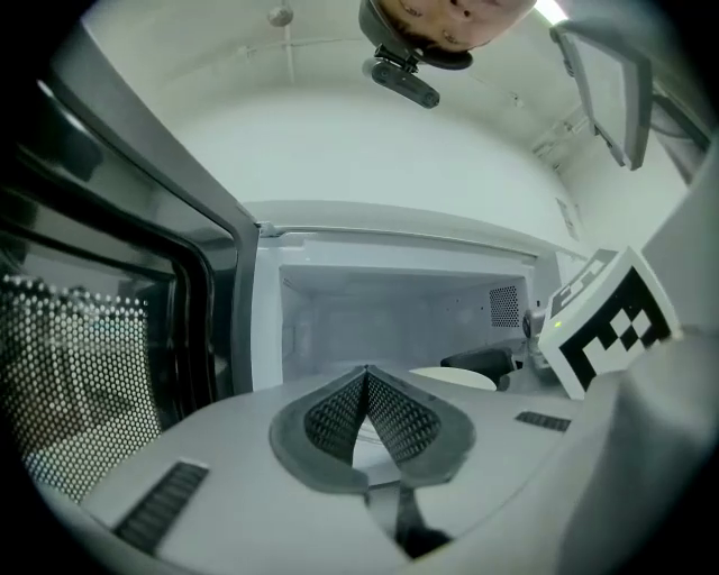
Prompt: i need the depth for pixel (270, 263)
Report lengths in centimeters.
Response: 11.5 cm

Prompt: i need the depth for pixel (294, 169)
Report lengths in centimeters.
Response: 73.3 cm

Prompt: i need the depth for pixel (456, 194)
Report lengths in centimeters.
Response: 84.9 cm

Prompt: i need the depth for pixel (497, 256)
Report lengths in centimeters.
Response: 15.5 cm

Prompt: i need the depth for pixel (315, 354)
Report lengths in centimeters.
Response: 35.6 cm

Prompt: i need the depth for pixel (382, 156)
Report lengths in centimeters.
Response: 81.8 cm

